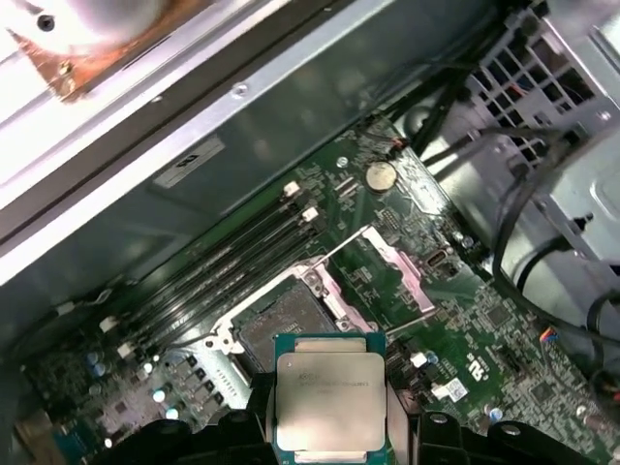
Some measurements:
In camera coordinates, the cpu at (329, 401) has a depth of 14.9 cm.
The direct distance between pixel (498, 218) and pixel (371, 411) works out to 18.7 cm.
Along the camera's viewing axis, pixel (371, 411) is 15.0 cm out.
The estimated depth of pixel (532, 29) from the camera is 19.7 cm.
The camera depth at pixel (174, 377) is 25.8 cm.
The distance between the lens and pixel (175, 71) is 29.1 cm.
Pixel (498, 218) sits 27.5 cm from the camera.
